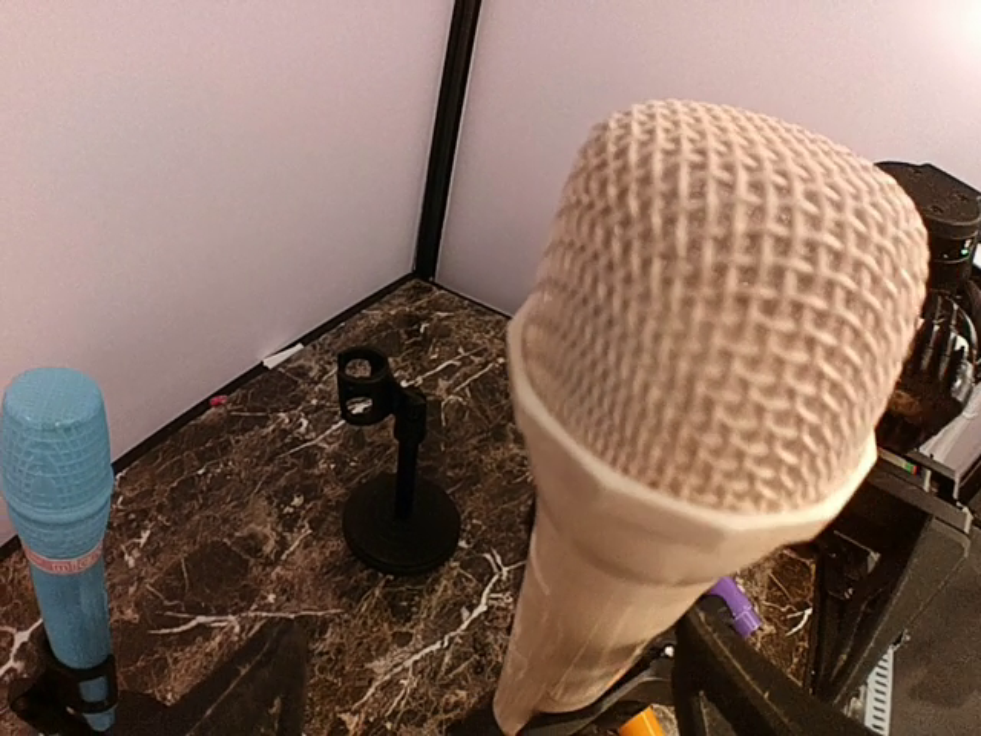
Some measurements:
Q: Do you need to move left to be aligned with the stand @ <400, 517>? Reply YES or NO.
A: YES
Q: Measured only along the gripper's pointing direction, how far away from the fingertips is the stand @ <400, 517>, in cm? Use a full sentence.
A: Only counting the approach direction, the stand @ <400, 517> is forward of the fingertip plane by 31.0 cm.
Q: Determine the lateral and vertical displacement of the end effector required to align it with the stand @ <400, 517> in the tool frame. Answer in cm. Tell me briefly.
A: You'd move 7.5 cm left and 22.7 cm down.
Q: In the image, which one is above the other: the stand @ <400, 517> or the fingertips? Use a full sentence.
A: In the image, the stand @ <400, 517> is above the fingertips.
